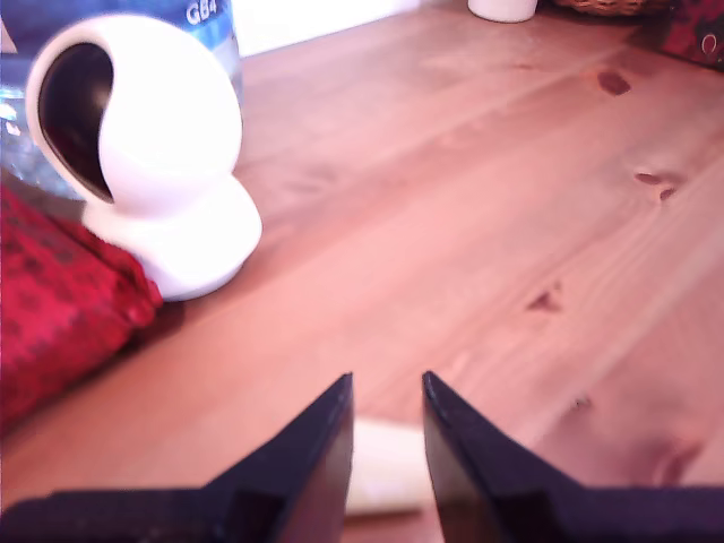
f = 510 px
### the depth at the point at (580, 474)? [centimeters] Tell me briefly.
About 19.7 centimetres.

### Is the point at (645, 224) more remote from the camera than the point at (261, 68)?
No.

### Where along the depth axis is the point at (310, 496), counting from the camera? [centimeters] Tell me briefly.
8.1 centimetres from the camera.

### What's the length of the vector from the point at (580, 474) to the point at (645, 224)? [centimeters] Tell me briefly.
Approximately 17.2 centimetres.

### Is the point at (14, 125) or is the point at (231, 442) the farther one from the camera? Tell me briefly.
The point at (14, 125) is the farther one.

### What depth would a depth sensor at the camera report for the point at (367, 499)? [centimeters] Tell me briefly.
It's about 18.6 centimetres away.

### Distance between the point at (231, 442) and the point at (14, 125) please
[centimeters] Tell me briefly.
I'd say 18.5 centimetres.

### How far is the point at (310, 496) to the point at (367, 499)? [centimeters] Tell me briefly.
They're about 11.5 centimetres apart.

